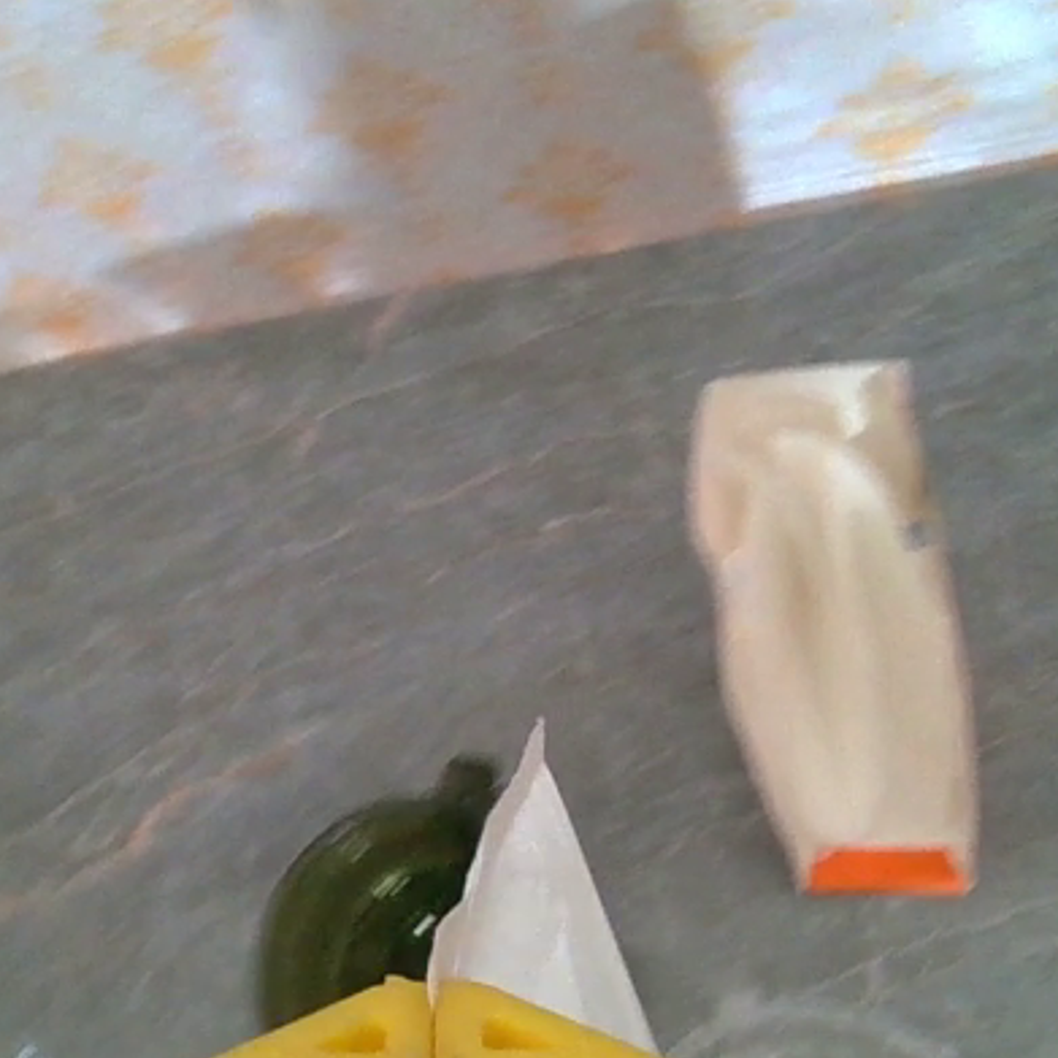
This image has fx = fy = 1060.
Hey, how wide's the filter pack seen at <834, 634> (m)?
A grasp on the filter pack seen at <834, 634> requires a jaw opening of about 0.067 meters.

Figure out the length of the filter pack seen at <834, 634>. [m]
Measured along its longest side, the filter pack seen at <834, 634> is about 0.178 meters.

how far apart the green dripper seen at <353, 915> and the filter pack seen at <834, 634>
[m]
Going straight from the green dripper seen at <353, 915> to the filter pack seen at <834, 634> covers 0.175 meters.

